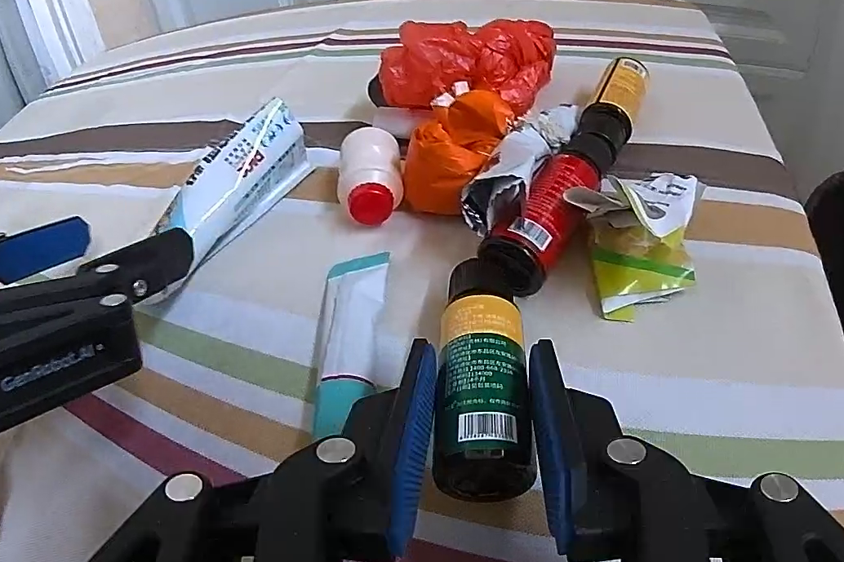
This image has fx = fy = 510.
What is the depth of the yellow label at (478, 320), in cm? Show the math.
True span ≈ 2.1 cm
Opposite edges: (441, 321), (520, 320)
Span in the image = √((520 − 441)² + (321 − 320)²) = 79 px
Depth = focal length × true span ÷ span in the image = 510 × 2.1 ÷ 79 = 13.6 cm
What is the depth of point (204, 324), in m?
0.16
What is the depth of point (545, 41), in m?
0.24
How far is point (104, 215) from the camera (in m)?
0.22
